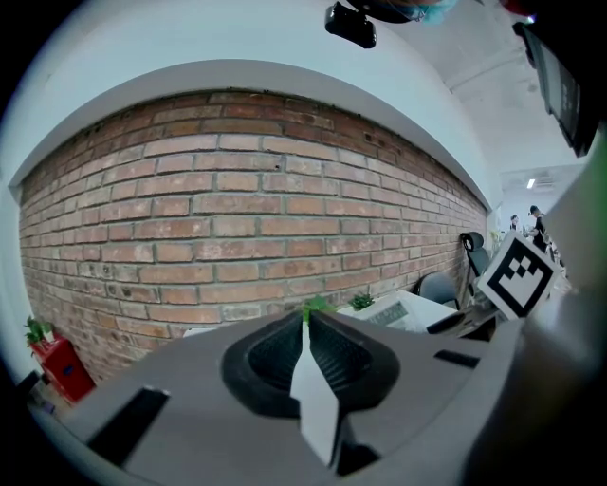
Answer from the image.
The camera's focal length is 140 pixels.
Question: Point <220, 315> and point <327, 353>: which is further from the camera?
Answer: point <220, 315>

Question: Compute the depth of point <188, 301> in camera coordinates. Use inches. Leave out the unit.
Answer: 11.8

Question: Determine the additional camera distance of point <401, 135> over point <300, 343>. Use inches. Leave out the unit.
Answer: 14.3

